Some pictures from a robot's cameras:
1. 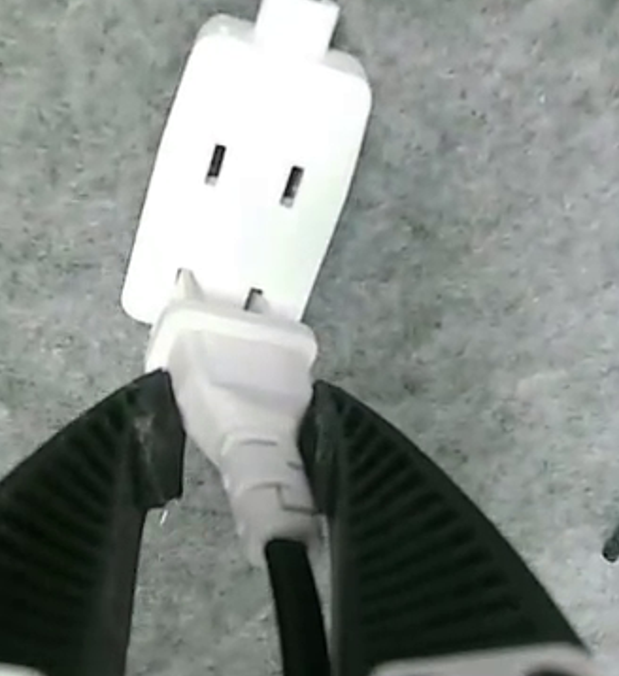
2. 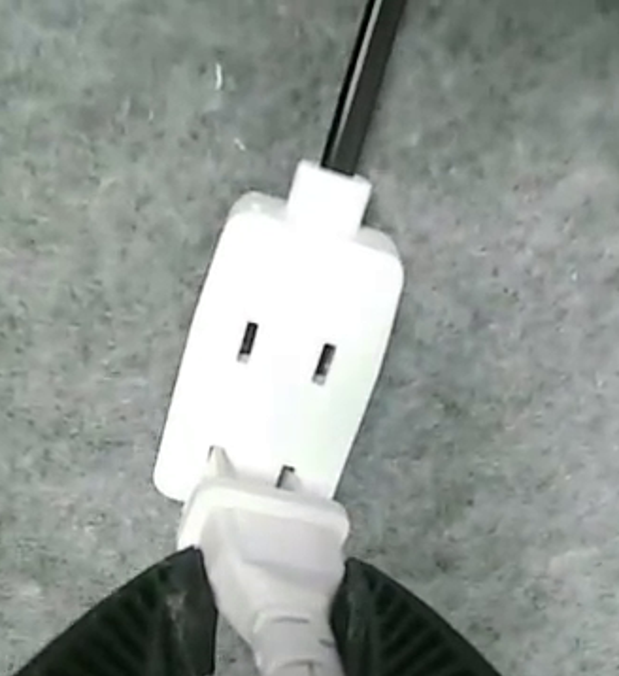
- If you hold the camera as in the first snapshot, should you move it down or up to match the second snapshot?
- Up
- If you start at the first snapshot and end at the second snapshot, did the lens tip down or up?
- Up
